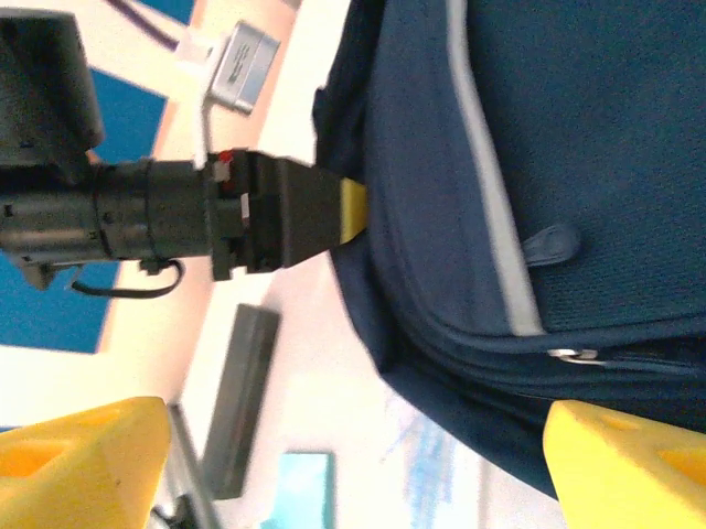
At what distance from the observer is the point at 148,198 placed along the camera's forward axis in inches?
8.89

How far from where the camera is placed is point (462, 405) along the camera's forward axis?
7.10 inches

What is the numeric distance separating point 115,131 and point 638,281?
0.687m

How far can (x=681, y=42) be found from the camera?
12.4 cm

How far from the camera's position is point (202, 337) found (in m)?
0.672

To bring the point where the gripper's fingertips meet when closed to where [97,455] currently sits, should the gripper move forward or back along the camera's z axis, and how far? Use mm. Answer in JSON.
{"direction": "back", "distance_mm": 24}

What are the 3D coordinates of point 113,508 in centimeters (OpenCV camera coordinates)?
(-4.1, 4.3, 7.5)

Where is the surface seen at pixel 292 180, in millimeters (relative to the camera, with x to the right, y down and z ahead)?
(-30, -44, 226)

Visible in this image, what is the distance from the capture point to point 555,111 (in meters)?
0.155

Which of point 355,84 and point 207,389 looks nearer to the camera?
point 355,84

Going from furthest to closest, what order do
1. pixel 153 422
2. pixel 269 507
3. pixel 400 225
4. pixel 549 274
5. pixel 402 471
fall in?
pixel 269 507
pixel 402 471
pixel 400 225
pixel 549 274
pixel 153 422

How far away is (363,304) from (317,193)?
6.4cm

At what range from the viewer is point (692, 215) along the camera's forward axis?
0.366 ft

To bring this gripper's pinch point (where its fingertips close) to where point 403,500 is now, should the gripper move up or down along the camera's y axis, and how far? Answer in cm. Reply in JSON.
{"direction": "down", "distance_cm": 11.0}

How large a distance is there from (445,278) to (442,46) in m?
0.109

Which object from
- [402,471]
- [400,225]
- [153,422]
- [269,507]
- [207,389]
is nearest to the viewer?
[153,422]

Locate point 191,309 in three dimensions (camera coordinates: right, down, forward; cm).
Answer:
(-27.0, 7.5, 73.3)

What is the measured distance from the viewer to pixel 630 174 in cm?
12.8

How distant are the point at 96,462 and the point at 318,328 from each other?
0.321 meters

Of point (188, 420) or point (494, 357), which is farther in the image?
point (188, 420)

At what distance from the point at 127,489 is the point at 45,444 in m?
0.017

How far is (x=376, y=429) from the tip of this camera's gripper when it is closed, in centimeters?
21.7

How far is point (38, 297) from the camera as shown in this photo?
2.024 feet

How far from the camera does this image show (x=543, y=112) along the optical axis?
6.26 inches

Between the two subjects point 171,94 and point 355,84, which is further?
point 171,94

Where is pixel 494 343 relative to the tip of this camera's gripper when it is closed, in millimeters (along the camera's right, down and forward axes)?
(50, -6, 60)
